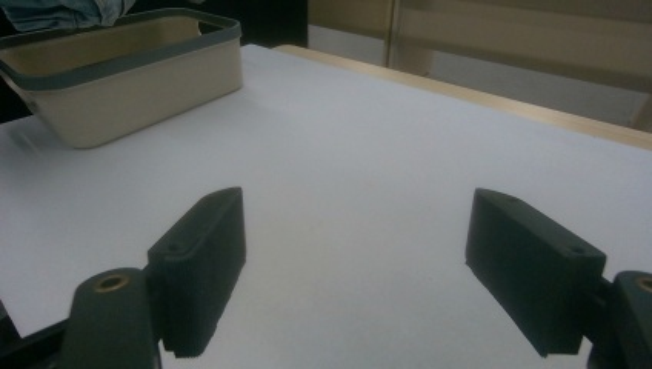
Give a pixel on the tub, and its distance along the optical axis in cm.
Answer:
(131, 85), 37 cm
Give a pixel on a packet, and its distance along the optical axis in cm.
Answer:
No packet in view.
